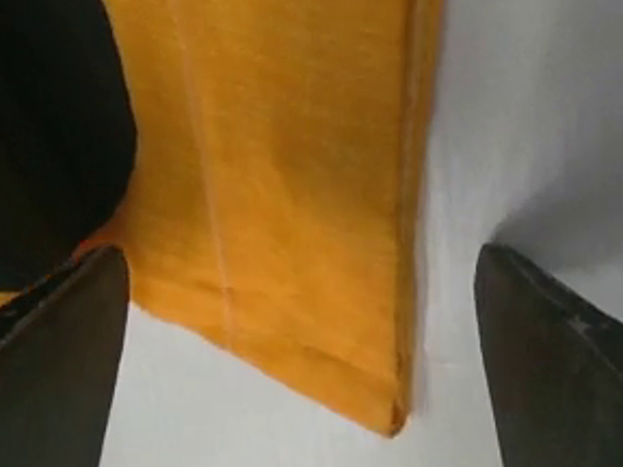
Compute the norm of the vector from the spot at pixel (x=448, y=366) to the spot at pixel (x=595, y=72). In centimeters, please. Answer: 7.8 cm
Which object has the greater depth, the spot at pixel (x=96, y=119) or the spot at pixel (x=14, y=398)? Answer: the spot at pixel (x=96, y=119)
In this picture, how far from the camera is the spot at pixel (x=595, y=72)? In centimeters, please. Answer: 11.0 cm
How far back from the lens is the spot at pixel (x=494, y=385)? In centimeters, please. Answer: 14.2 cm
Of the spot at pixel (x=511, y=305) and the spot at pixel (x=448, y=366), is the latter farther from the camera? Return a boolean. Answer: true
